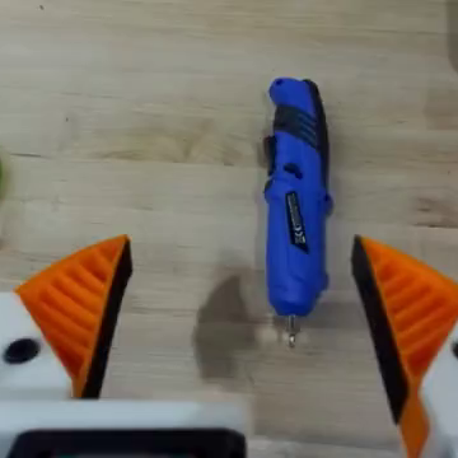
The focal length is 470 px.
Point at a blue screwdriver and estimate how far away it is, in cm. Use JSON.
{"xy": [298, 146], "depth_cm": 38.8}
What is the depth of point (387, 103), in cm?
43.5
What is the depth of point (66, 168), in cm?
43.2
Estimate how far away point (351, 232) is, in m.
0.408
